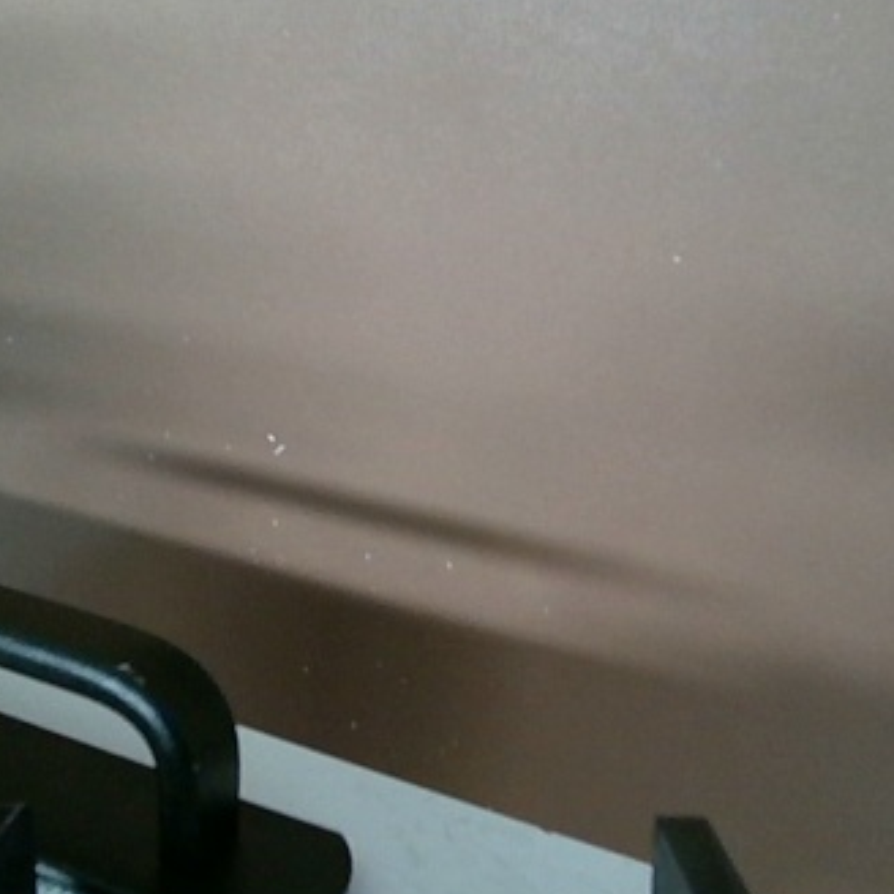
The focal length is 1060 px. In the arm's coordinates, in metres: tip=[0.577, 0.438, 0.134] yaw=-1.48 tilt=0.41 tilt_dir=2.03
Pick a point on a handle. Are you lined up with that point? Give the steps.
Handle: pixel (118, 666)
Where the gripper would land: (354, 837)
Gap right in the picture ~ -0.027 m
Gap up in the picture ~ 0.034 m
Picture right, in the arm's axes = (cos(yaw), sin(yaw)) = (cos(-1.48), sin(-1.48)) = (0.091, -0.996)
Picture up, in the arm's axes = (-sin(yaw), cos(yaw)) = (0.996, 0.091)
Move = gap right * picture right + gap up * picture up = -0.027 * (0.091, -0.996) + 0.034 * (0.996, 0.091) = (0.031, 0.030) m
New position = tip + move = (0.577, 0.438) + (0.031, 0.030) = (0.608, 0.468) m
Distance to move = sqrt(0.031**2 + 0.030**2) = 0.043 m
Lined up (within 0.02 m)? 0.043 >= 0.02, so no
